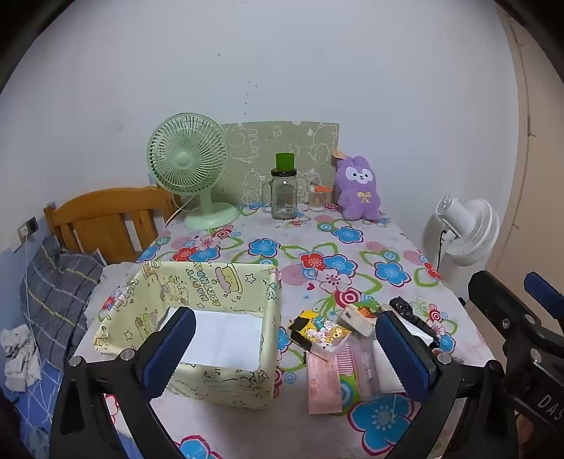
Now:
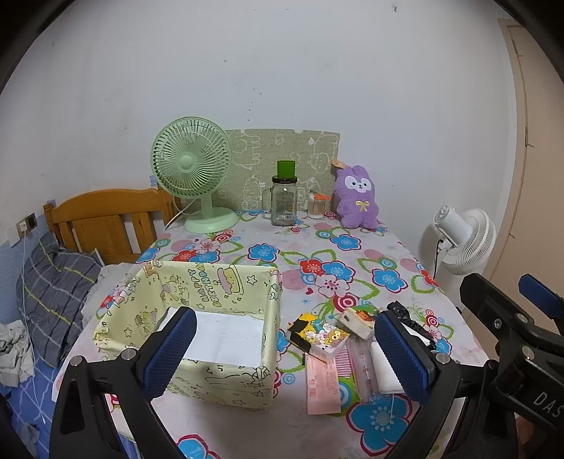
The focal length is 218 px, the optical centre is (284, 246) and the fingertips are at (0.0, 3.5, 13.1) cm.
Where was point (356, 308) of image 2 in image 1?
[357, 304]
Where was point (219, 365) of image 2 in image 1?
[216, 369]
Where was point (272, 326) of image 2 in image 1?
[270, 327]
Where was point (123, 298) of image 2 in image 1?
[122, 302]
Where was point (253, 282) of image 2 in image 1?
[252, 280]
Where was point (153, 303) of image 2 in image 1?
[153, 304]
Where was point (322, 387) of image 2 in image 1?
[323, 386]
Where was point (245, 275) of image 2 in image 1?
[243, 274]
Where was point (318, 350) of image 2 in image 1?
[319, 349]
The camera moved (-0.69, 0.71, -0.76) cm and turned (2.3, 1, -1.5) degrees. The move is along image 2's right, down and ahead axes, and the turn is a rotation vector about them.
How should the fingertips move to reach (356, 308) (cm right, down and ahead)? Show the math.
Same point in image 1: (357, 304)
Lens distortion: small
With the camera's turn undone = (357, 304) rotated by (-2.3, -1, 1.5) degrees = (352, 315)
Disparity in y = 315 - 308 = 7 px, too small to triangulate
Depth: about 29.7 cm
Right of the camera: about 10.5 cm
Down from the camera: about 9.0 cm
Offset = (right, down, depth) - fingertips = (10.5, 9.0, 29.7) - (0.0, 3.5, 13.1) = (10.5, 5.5, 16.6) cm
Is that point where the fingertips would close? no
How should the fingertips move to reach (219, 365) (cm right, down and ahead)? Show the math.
Same point in image 1: (216, 369)
Lens distortion: too large to triangulate
Depth: about 15.2 cm
Right of the camera: about -5.3 cm
Down from the camera: about 9.6 cm
Offset = (right, down, depth) - fingertips = (-5.3, 9.6, 15.2) - (0.0, 3.5, 13.1) = (-5.3, 6.1, 2.1) cm
Is that point where the fingertips would close? no
